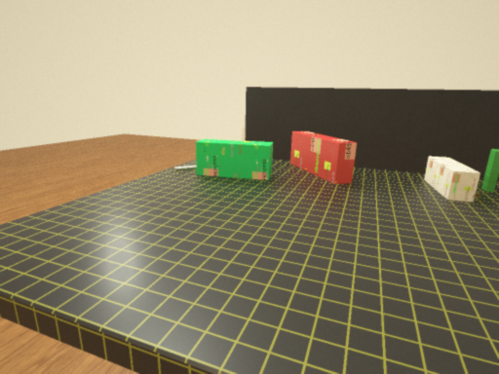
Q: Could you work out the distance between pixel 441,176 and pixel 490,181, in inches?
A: 4.3
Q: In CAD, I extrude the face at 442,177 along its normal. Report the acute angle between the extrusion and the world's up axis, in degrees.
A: 90
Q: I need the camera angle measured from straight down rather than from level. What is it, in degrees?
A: 74
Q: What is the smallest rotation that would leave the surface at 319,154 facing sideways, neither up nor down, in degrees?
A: 0
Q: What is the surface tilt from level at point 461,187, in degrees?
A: 90
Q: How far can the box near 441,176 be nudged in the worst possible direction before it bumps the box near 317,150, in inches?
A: 6.4
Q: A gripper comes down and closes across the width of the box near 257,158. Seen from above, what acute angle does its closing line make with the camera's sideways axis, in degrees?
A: 79
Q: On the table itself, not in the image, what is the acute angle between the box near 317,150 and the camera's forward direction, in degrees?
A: 19
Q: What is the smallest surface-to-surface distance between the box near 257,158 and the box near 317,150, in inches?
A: 3.8
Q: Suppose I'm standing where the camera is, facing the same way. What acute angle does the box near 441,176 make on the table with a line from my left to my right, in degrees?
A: 76
